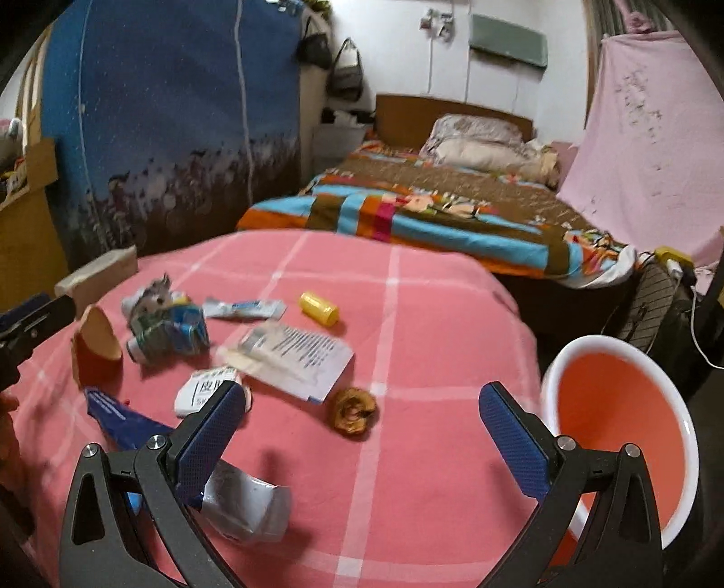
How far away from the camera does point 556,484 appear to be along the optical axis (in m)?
0.045

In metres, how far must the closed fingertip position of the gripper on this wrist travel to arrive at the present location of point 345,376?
0.036

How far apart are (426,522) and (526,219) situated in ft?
3.420

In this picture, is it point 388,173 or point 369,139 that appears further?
point 369,139

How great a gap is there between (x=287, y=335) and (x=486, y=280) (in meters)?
0.212

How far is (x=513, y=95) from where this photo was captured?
5.545 ft

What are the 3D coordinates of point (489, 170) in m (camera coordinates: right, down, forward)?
(0.898, -0.905, 1.611)

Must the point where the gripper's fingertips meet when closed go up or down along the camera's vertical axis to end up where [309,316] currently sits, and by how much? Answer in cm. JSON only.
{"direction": "up", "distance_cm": 2.5}

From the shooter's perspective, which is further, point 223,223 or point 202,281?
point 223,223

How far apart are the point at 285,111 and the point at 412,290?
1685 mm

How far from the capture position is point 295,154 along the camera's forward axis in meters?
1.650

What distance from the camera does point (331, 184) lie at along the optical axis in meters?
0.930

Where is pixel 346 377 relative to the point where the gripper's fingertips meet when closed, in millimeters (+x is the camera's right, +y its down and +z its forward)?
(-9, 9, 33)

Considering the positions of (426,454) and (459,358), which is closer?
(426,454)

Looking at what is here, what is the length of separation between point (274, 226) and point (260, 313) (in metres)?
0.488

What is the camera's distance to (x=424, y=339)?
18.7 cm

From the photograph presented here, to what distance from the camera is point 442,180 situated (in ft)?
4.107

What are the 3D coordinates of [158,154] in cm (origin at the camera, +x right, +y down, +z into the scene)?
(-66.4, -48.9, 64.4)

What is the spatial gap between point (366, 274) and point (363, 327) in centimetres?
6.5

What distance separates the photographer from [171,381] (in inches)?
5.87

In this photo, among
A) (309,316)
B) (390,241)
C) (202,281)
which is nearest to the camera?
(309,316)

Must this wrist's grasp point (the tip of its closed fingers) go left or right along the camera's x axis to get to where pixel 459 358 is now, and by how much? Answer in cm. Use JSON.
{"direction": "right", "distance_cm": 6.5}

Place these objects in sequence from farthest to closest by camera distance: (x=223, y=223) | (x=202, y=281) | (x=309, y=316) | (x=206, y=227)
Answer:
(x=223, y=223) > (x=206, y=227) > (x=202, y=281) > (x=309, y=316)

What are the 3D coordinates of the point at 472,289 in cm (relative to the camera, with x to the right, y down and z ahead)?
(9.7, -1.0, 22.4)

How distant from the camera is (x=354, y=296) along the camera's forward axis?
22.1 centimetres

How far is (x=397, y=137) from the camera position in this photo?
83.44 inches

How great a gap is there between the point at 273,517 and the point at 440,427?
0.317 feet
